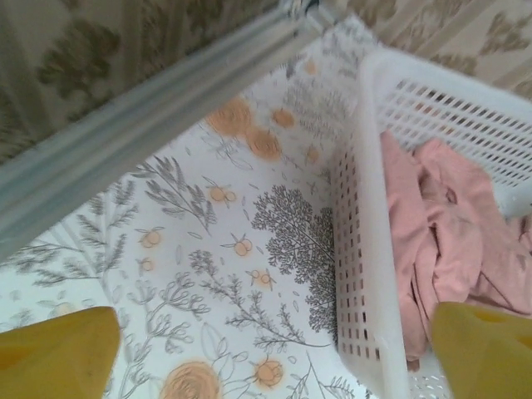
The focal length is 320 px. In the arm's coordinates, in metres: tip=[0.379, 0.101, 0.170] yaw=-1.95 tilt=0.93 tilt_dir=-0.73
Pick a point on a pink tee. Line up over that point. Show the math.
Pink tee: at (449, 224)
Going straight down, the gripper lands at: (184, 330)
Offset right in the image: about 0.185 m
Offset up in the image: about 0.074 m
Image right, in the arm's axes = (cos(yaw), sin(yaw)) = (cos(-1.95), sin(-1.95)) = (-0.370, -0.929)
Image up, in the arm's axes = (-sin(yaw), cos(yaw)) = (0.929, -0.370)
Move = offset right * image right + offset up * image up = 0.185 * (-0.370, -0.929) + 0.074 * (0.929, -0.370) = (0.000, -0.199) m
Target = tip + move = (0.379, 0.101) + (0.000, -0.199) = (0.379, -0.098) m
Distance to move = sqrt(0.000^2 + (-0.199)^2) = 0.199 m
Lined up before the move (within 0.02 m)? 0.199 >= 0.02, so no
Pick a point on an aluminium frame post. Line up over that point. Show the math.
Aluminium frame post: at (167, 116)
Going straight down, the gripper lands at: (184, 330)
Offset right in the image: about -0.029 m
Offset up in the image: about 0.175 m
Image right, in the arm's axes = (cos(yaw), sin(yaw)) = (cos(-1.95), sin(-1.95)) = (-0.370, -0.929)
Image up, in the arm's axes = (-sin(yaw), cos(yaw)) = (0.929, -0.370)
Move = offset right * image right + offset up * image up = -0.029 * (-0.370, -0.929) + 0.175 * (0.929, -0.370) = (0.173, -0.038) m
Target = tip + move = (0.379, 0.101) + (0.173, -0.038) = (0.552, 0.063) m
Distance to move = sqrt(0.173^2 + (-0.038)^2) = 0.177 m
Lined up before the move (within 0.02 m)? 0.177 >= 0.02, so no
